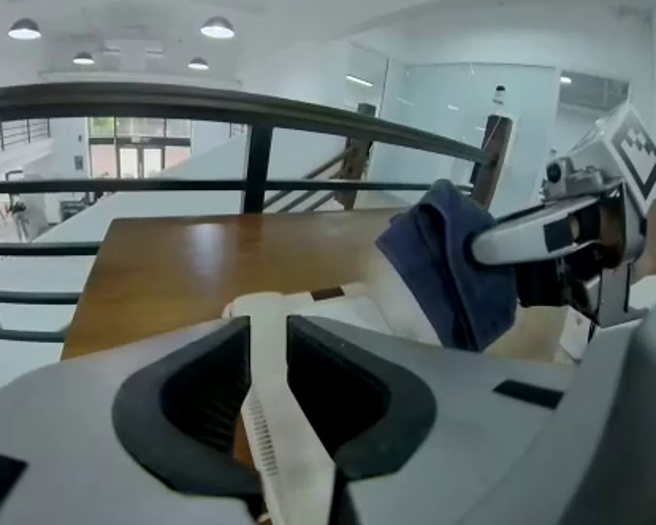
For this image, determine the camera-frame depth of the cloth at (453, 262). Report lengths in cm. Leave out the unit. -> 17.5
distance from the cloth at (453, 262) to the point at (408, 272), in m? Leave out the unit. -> 0.035
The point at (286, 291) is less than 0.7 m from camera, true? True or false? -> True
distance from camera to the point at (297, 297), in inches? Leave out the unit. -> 9.6
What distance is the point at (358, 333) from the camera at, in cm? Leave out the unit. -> 10.1
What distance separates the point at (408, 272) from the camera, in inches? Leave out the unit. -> 7.5
